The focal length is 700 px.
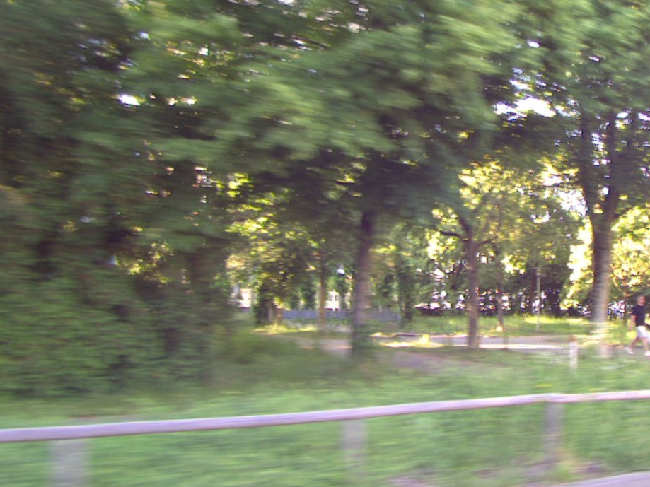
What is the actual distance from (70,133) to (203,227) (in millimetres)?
2061

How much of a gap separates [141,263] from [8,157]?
2818 mm

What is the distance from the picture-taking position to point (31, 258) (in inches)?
437

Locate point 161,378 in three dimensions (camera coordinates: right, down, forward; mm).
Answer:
(-2433, 1979, 10808)

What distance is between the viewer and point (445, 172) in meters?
10.0

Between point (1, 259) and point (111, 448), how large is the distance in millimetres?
4988

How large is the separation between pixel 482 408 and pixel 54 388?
6.14 meters

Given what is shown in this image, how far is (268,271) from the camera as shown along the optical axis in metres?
35.7

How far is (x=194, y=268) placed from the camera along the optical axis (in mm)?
11627

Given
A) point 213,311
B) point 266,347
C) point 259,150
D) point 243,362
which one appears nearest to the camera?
point 259,150

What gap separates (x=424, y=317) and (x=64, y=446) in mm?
35566

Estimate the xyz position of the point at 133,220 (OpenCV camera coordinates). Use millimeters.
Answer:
(-2638, -276, 10274)

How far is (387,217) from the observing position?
11614 mm

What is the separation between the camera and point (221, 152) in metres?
8.92

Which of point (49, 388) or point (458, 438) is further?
point (49, 388)

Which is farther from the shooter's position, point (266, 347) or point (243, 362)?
point (266, 347)

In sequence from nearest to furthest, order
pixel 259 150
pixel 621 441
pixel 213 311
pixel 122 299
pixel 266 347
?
pixel 621 441 < pixel 259 150 < pixel 122 299 < pixel 213 311 < pixel 266 347

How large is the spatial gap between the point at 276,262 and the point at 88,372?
960 inches

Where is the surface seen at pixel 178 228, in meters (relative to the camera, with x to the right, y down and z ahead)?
(-1.99, -0.18, 10.11)

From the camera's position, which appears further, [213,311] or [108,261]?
[213,311]

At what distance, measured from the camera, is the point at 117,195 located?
982 cm

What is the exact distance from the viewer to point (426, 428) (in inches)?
267

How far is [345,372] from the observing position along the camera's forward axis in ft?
41.8
